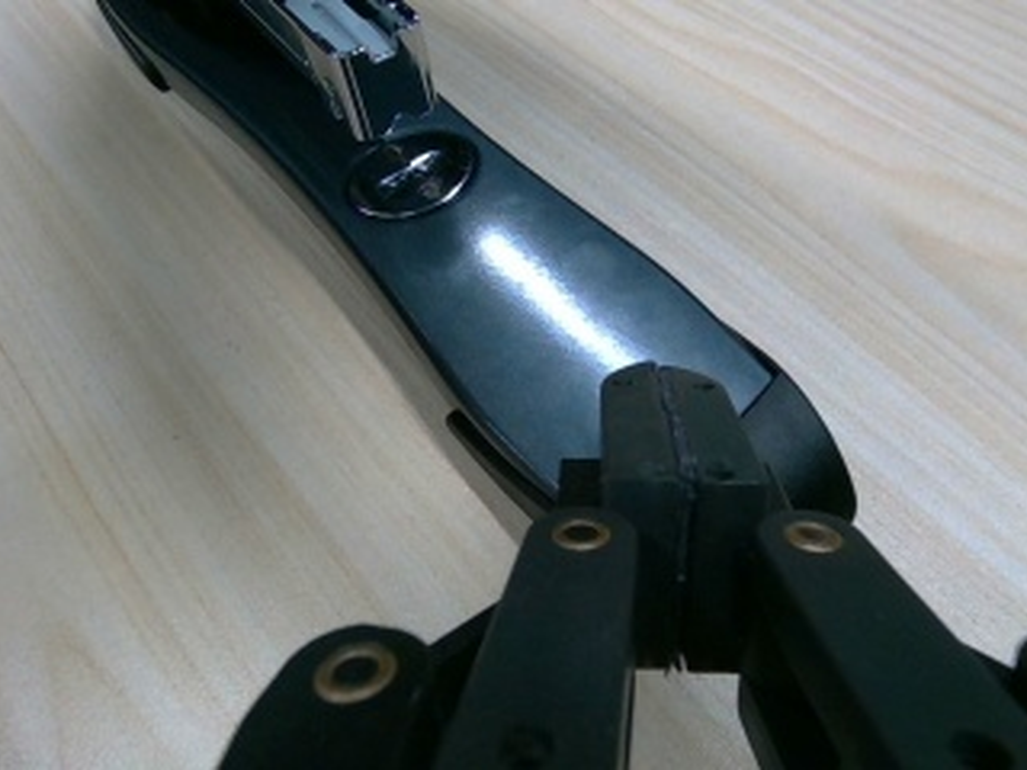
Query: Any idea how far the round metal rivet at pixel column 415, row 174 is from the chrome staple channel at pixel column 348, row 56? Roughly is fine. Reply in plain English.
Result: roughly 3 cm
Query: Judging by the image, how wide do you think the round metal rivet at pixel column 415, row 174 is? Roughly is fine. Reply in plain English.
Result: About 3 cm.
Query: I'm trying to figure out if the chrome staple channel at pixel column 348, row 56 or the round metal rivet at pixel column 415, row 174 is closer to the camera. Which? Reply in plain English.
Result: The chrome staple channel is closest.
